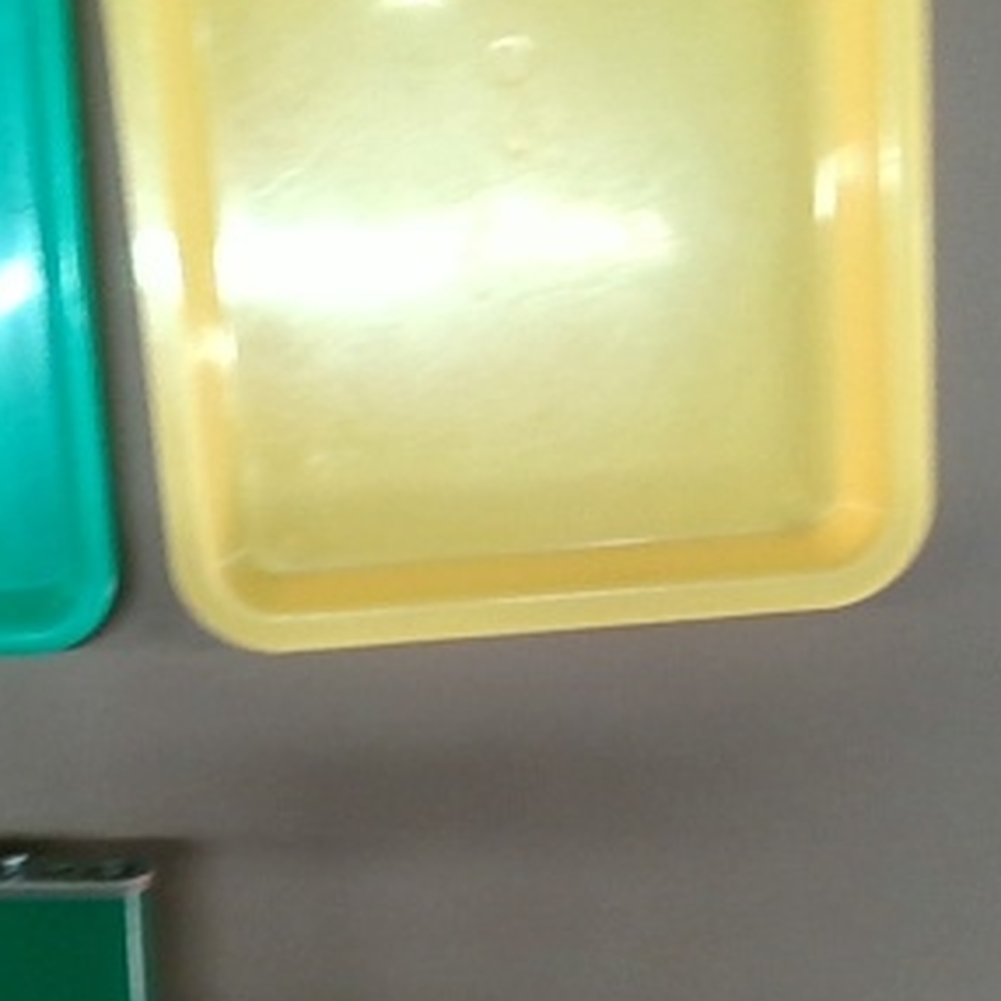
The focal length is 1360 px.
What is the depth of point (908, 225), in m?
0.450
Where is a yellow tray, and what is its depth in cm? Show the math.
Location: (519, 89)
Opposite edges: (131, 217), (929, 203)
Apparent size = √((929 − 131)² + (217 − 203)²) = 798 px
Real size ≈ 26.7 cm
Distance = focal length × real size / apparent size = 1360 × 26.7 / 798 = 45.5 cm
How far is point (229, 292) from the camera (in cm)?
48.4
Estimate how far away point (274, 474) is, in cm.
49.7
